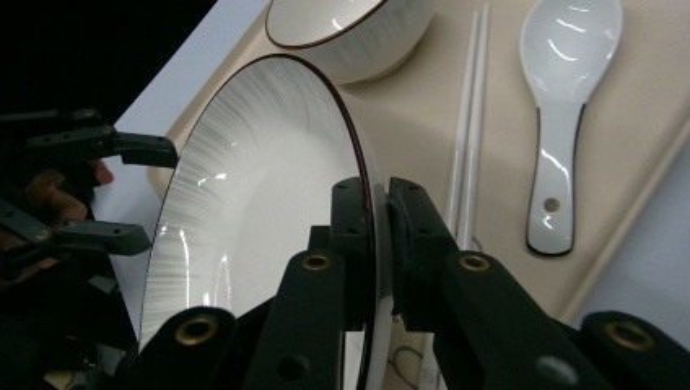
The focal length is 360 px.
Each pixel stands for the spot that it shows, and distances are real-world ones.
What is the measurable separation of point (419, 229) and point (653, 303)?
0.110 metres

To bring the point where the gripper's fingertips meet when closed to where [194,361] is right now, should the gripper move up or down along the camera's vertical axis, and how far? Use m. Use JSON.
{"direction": "down", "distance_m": 0.017}

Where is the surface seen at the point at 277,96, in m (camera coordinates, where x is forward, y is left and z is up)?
(0.186, 0.035, 0.052)

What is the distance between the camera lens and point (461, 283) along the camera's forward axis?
0.064m

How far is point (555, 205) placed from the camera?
5.92 inches

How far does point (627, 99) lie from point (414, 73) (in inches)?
4.68

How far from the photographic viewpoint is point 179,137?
374mm

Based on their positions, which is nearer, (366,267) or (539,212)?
(366,267)

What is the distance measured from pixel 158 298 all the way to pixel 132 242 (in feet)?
0.135

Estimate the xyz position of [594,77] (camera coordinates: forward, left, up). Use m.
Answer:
(0.161, -0.115, 0.054)

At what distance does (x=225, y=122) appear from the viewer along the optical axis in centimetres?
21.4

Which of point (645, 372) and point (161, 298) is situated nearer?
point (645, 372)

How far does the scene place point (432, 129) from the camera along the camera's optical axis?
210 mm

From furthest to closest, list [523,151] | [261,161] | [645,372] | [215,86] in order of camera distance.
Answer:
[215,86] → [261,161] → [523,151] → [645,372]

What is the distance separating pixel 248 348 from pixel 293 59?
12.8cm

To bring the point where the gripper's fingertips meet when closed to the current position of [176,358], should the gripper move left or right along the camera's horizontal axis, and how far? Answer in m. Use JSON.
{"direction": "left", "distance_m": 0.033}

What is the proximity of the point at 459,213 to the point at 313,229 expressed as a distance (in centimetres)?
10.5

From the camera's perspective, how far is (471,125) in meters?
0.193

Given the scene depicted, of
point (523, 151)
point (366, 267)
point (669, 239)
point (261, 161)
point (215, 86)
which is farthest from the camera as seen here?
point (215, 86)

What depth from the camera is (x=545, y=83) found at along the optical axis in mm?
172

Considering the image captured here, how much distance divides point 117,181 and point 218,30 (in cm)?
22.9

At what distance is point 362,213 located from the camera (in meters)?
0.088

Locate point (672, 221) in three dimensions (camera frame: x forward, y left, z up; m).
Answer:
(0.134, -0.125, -0.010)

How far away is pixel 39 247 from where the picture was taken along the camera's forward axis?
0.607 ft

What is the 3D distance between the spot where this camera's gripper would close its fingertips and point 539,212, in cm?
8.3

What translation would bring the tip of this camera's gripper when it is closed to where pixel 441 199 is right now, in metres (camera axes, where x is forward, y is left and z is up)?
(0.074, -0.042, 0.004)

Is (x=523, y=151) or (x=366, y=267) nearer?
(x=366, y=267)
